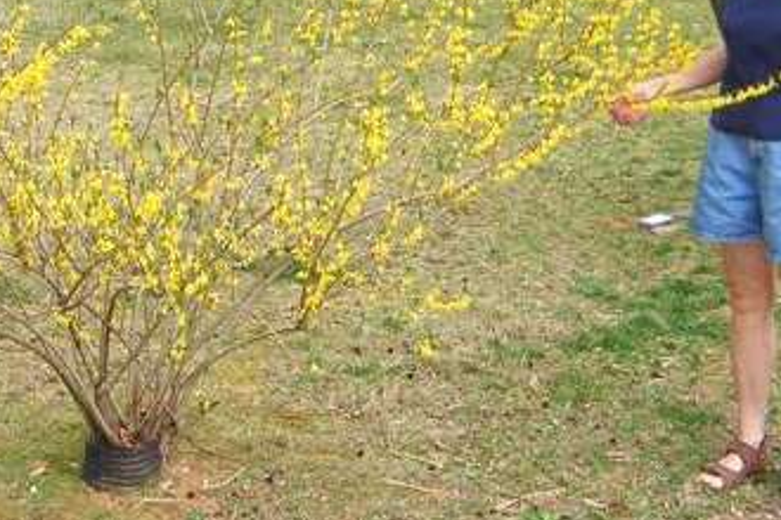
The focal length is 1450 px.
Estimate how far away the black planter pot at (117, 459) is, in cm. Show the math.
Edges: (81, 460), (161, 468)
True size ≈ 19.7 cm
Size in the image = √((161 − 81)² + (468 − 460)²) = 80 px
Depth = focal length × true size ÷ size in the image = 1450 × 19.7 ÷ 80 = 357.1 cm
